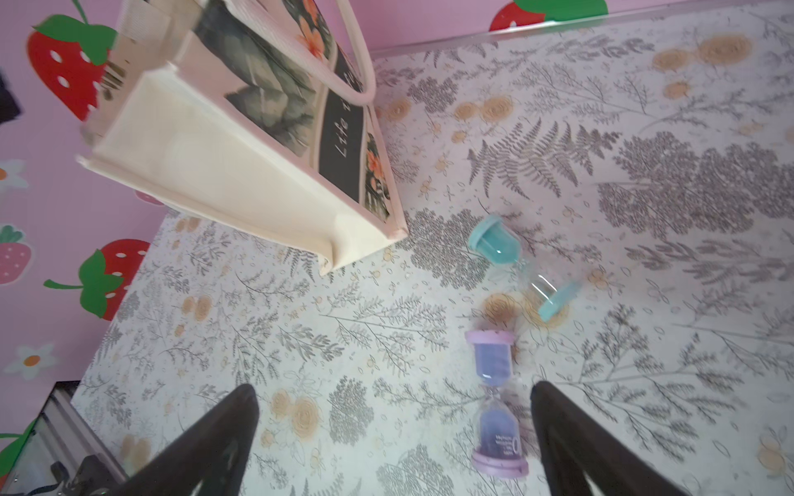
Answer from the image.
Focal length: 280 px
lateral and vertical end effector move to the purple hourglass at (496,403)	right by 8.9 cm, down by 13.5 cm
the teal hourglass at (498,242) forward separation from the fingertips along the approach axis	18.5 cm
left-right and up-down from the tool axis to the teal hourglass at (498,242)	right by 10.3 cm, down by 3.5 cm
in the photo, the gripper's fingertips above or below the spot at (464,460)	above
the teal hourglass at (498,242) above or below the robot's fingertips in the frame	above
